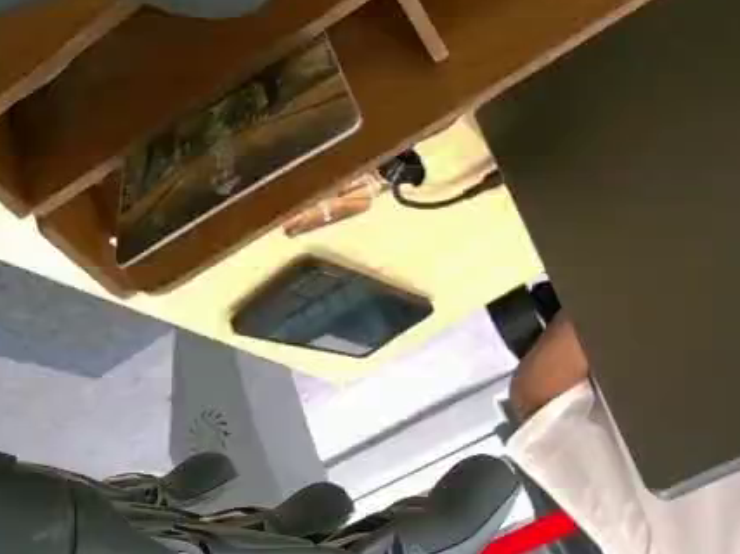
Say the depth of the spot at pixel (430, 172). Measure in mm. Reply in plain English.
Its depth is about 443 millimeters.

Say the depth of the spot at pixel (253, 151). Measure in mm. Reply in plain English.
Its depth is about 143 millimeters.

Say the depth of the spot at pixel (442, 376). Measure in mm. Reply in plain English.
Its depth is about 3203 millimeters.

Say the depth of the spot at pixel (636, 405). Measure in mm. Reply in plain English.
Its depth is about 233 millimeters.

